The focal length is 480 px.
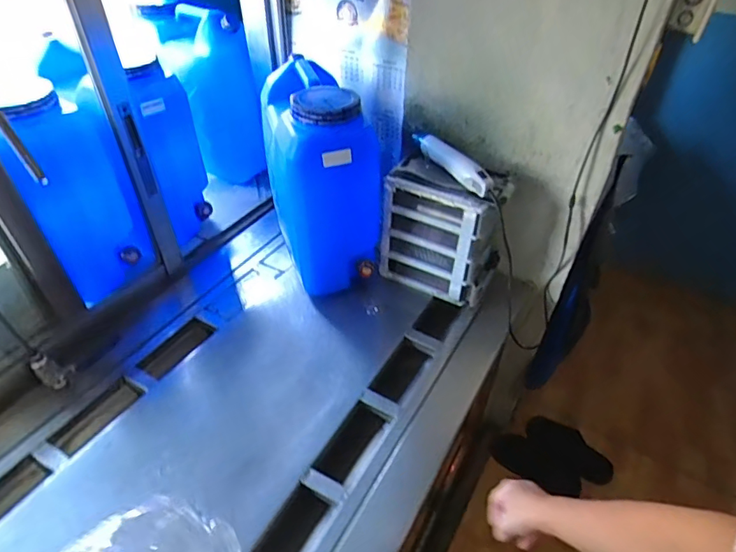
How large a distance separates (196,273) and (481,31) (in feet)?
2.68

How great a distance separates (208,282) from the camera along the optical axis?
1.17 metres

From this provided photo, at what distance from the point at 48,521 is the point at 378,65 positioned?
101.4cm

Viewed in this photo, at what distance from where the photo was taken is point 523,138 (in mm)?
960

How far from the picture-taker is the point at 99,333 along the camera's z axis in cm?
99.6

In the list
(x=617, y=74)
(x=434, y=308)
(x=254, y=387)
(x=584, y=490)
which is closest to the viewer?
(x=617, y=74)

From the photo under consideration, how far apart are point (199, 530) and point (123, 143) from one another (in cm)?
74.8

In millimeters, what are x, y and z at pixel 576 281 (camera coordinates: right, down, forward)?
(511, 13, 1139)

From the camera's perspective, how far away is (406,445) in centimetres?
82.5

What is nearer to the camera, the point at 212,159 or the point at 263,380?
the point at 263,380

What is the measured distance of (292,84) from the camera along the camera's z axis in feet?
3.36

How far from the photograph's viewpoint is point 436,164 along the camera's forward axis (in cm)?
101.2

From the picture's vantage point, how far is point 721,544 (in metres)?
0.35

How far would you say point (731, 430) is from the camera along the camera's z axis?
156.9cm

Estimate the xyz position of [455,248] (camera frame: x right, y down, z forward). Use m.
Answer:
(0.187, -0.058, 1.005)

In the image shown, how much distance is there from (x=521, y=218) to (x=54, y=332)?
3.226 feet

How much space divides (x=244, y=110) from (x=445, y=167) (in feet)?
2.20

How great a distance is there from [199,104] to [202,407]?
2.680 ft

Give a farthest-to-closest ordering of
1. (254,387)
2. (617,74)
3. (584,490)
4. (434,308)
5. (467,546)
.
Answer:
1. (584,490)
2. (467,546)
3. (434,308)
4. (254,387)
5. (617,74)

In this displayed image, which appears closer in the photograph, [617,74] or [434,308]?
[617,74]

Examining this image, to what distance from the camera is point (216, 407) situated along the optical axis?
909 mm

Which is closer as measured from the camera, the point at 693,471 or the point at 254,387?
the point at 254,387

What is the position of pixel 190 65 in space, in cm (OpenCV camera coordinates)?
(-44.2, -53.0, 126.3)
